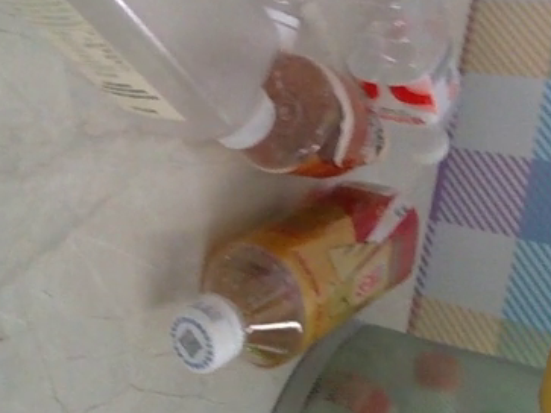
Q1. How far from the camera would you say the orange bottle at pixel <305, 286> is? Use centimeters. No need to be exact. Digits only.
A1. 29

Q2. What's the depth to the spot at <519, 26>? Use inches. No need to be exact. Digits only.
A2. 26

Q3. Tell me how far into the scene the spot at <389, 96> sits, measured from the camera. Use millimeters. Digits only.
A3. 392

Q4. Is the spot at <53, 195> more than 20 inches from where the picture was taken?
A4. no

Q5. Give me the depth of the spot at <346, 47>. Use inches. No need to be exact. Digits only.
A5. 15

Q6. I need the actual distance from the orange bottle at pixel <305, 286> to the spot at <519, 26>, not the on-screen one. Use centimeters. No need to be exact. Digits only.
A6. 52

